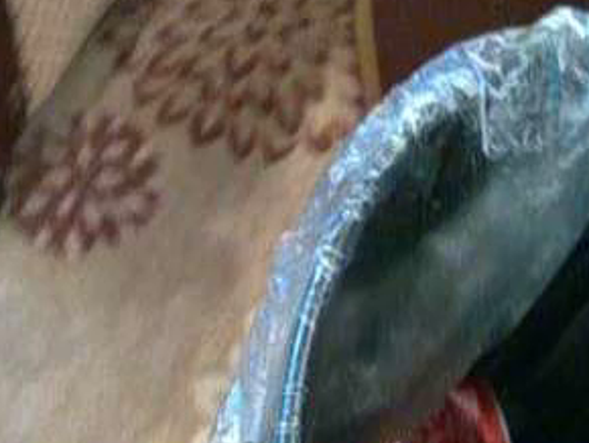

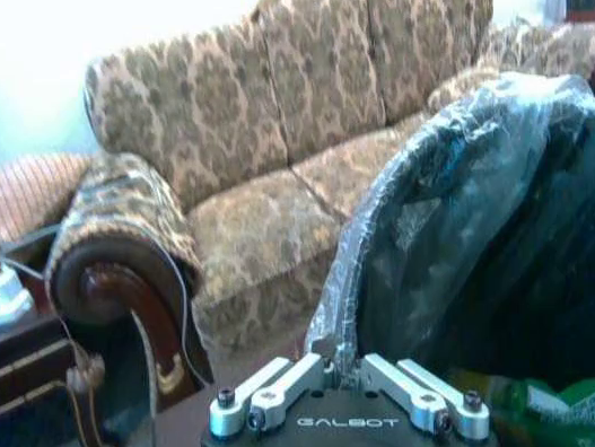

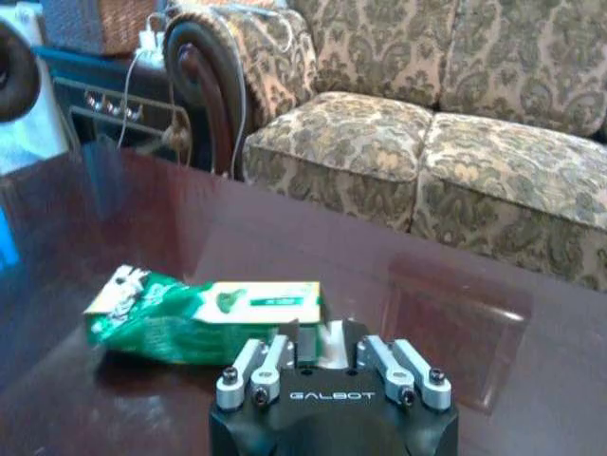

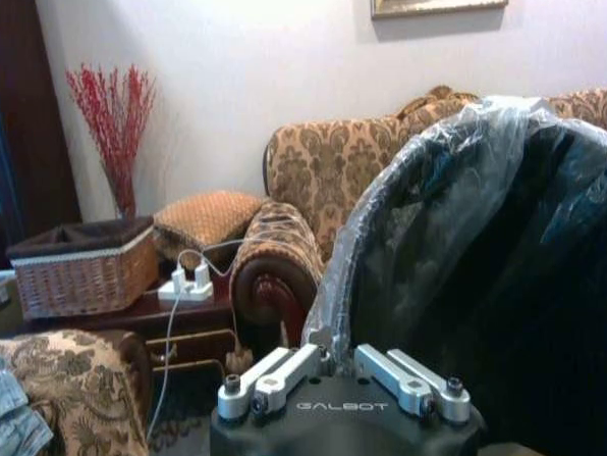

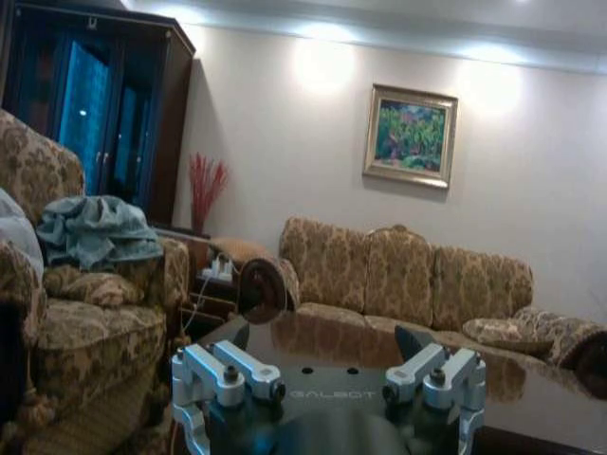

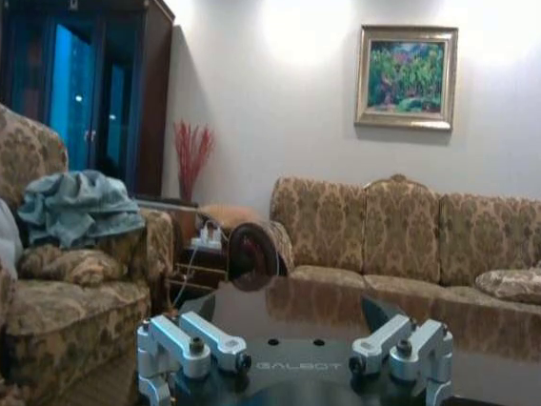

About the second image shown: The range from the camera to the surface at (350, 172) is 59 inches.
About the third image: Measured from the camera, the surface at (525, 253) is 28 inches away.
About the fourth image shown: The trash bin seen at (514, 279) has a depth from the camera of 11 inches.
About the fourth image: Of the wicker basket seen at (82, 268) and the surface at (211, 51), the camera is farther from the surface at (211, 51).
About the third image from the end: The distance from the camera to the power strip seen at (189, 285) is 53 inches.
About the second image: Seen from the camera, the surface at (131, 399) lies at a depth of 59 inches.
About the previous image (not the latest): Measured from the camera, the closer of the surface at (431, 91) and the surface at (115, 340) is the surface at (115, 340).
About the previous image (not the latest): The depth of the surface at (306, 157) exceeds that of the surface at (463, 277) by 21 inches.
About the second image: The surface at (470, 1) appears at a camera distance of 75 inches.
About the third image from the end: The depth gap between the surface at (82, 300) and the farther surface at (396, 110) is 28 inches.
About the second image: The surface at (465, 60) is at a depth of 76 inches.
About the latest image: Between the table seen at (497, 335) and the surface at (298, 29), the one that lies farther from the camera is the surface at (298, 29).
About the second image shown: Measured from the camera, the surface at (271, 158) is 67 inches away.
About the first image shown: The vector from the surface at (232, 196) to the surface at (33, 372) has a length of 13 inches.
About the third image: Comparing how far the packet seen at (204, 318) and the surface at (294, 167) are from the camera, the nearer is the packet seen at (204, 318).
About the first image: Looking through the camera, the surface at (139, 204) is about 34 inches away.
